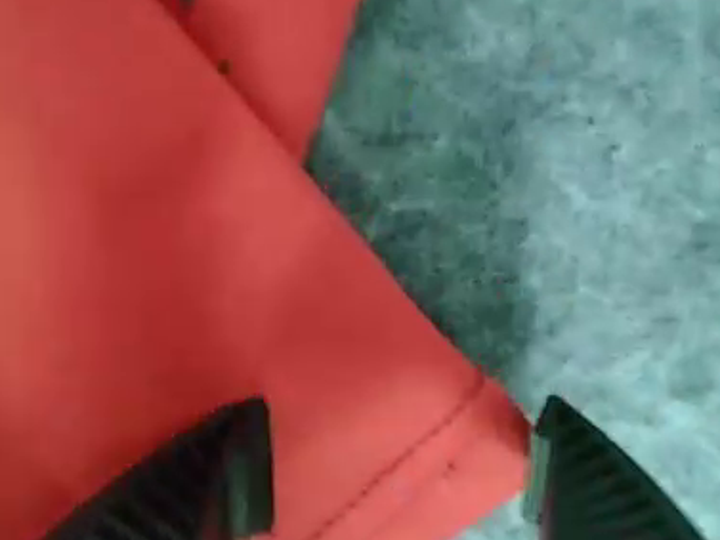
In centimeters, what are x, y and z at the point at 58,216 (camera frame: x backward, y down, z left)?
(-11.9, -0.7, 4.2)

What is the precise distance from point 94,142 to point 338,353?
4.7 centimetres

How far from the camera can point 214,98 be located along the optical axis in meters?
0.120

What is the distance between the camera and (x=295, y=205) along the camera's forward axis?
0.408ft

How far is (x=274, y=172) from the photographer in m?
0.123

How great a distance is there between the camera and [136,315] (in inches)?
4.89

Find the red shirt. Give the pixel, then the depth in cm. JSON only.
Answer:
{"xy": [2, 205], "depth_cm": 11.7}

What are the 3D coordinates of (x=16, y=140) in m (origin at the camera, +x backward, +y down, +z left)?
(-0.115, -0.018, 0.046)

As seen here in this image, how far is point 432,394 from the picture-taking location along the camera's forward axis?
0.131 m

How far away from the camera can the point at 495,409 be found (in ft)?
0.434

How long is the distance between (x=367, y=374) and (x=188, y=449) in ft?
0.097

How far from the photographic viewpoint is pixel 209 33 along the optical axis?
120 millimetres

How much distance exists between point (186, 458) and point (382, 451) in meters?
0.031

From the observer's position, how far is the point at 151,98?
0.389 feet
